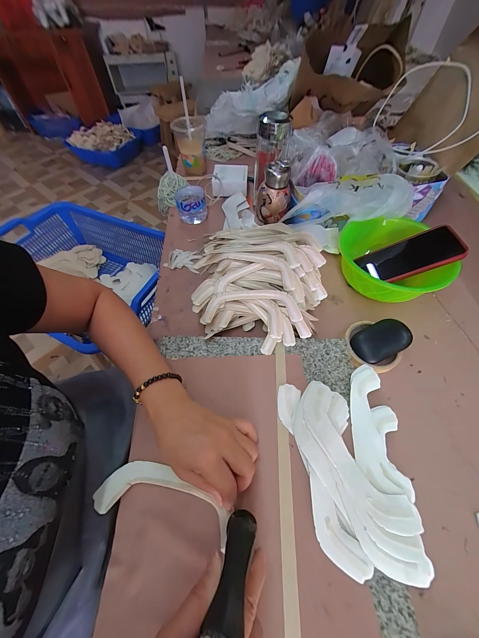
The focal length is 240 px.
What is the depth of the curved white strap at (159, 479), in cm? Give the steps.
Edge pixels: (93, 494), (226, 536)
True size ≈ 15.6 cm
Size in pixels = √((226 - 93)² + (536 - 494)²) = 139 px
Depth = focal length × true size / size in pixels = 240 × 15.6 / 139 = 26.9 cm
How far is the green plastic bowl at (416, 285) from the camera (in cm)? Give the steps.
Edge pixels: (340, 261), (461, 262)
True size ≈ 22.6 cm
Size in pixels = √((461 - 340)² + (262 - 261)²) = 121 px
Depth = focal length × true size / size in pixels = 240 × 22.6 / 121 = 44.8 cm
